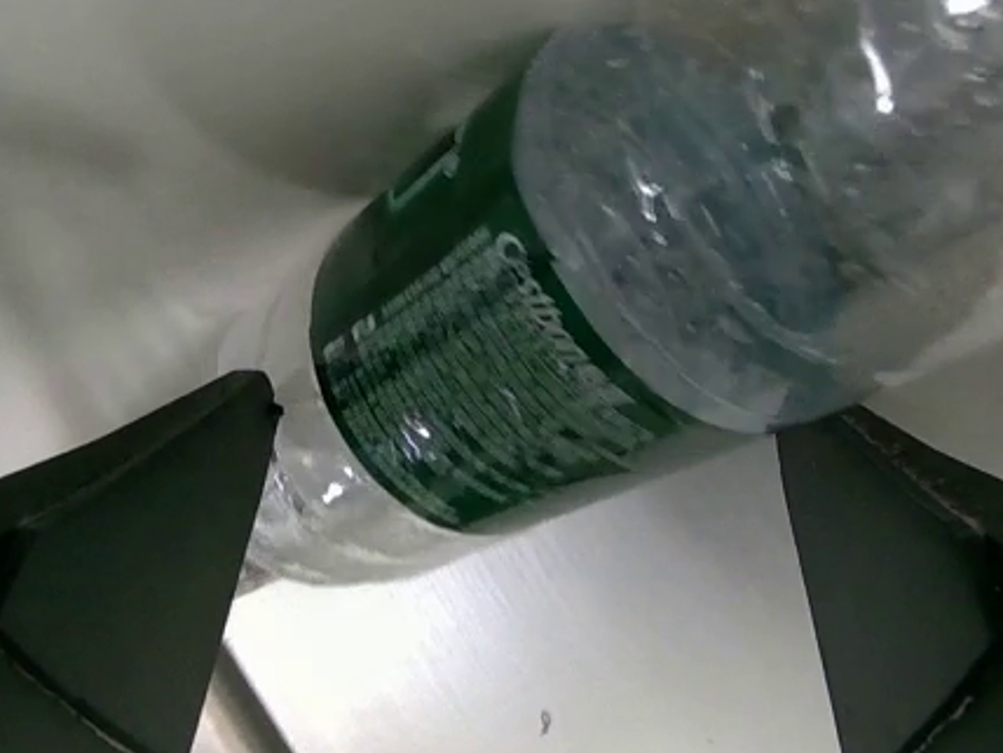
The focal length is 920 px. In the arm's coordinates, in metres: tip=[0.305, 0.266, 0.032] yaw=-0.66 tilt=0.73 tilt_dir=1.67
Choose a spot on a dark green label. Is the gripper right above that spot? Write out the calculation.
Dark green label: at (519, 406)
Spot straight below the gripper: (523, 396)
Gap right in the image ≈ 0.014 m
Gap up in the image ≈ 0.012 m
Image right, in the arm's axes = (cos(yaw), sin(yaw)) = (cos(-0.66), sin(-0.66)) = (0.790, -0.613)
Image up, in the arm's axes = (-sin(yaw), cos(yaw)) = (0.613, 0.790)
Move = gap right * image right + gap up * image up = 0.014 * (0.790, -0.613) + 0.012 * (0.613, 0.790) = (0.018, 0.001) m
Target = tip + move = (0.305, 0.266) + (0.018, 0.001) = (0.323, 0.267) m
Distance to move = sqrt(0.018^2 + 0.001^2) = 0.018 m
Lined up (within 0.02 m)? 0.018 < 0.02, so yes
